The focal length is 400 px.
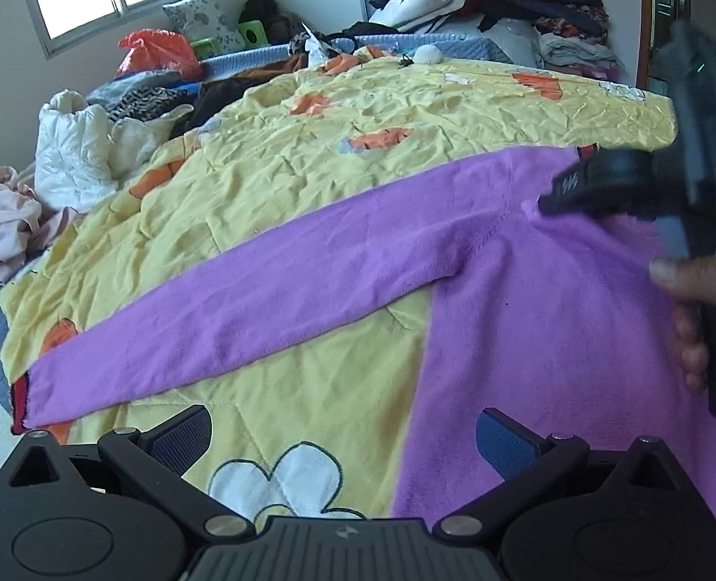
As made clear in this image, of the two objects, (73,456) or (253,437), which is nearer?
(73,456)

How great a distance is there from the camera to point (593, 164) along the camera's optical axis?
19.5cm

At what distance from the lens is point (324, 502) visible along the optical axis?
0.196 meters

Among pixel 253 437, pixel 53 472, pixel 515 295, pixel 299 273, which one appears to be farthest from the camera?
pixel 299 273

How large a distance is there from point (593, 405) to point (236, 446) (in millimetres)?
221

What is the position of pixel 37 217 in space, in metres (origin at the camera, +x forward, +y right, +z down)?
(0.529, -0.560, -0.140)

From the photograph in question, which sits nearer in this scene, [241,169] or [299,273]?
[299,273]

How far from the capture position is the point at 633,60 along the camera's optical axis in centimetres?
166.5

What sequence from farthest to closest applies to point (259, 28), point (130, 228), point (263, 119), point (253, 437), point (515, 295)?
point (259, 28) > point (263, 119) > point (130, 228) > point (515, 295) > point (253, 437)

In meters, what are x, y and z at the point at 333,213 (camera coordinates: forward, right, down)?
(0.375, -0.023, -0.073)

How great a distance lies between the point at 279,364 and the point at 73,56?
2.251 metres

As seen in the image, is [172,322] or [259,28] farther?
[259,28]

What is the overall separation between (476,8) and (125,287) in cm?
203.0

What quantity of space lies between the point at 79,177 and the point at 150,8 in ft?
6.746

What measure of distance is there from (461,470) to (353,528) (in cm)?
15.8

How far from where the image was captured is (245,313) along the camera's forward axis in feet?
0.979

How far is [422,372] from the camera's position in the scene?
24.1 cm

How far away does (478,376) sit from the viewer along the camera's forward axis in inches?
9.15

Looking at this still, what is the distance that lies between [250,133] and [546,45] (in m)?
1.816

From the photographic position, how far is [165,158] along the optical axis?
54.6 centimetres

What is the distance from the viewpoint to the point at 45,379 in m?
0.279

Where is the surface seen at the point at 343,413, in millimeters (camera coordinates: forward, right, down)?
(233, -8, 74)

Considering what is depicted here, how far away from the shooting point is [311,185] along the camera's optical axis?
0.418 metres
